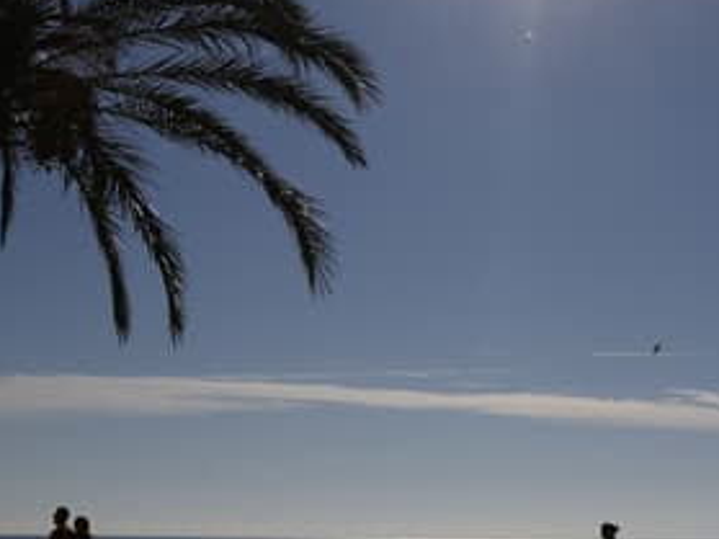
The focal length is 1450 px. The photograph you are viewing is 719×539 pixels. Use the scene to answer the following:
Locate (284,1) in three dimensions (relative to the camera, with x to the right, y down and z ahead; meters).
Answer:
(-0.79, -2.88, 15.64)

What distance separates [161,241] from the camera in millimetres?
17407

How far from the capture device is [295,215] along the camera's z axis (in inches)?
666

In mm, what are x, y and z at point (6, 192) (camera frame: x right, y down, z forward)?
(-4536, -1027, 19489)

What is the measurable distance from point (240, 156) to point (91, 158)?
1.61 metres

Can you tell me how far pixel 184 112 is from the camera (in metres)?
16.4

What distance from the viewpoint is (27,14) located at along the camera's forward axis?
15.3m

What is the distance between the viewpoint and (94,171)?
1655cm

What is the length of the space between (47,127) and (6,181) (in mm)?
3895

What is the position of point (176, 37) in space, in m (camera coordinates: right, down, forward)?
(-1.99, -2.55, 16.14)

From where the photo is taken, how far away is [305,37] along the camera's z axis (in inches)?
625

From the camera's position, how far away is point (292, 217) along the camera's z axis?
1694 cm

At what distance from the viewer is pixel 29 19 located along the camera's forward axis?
1525cm

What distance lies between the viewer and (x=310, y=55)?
15998 millimetres
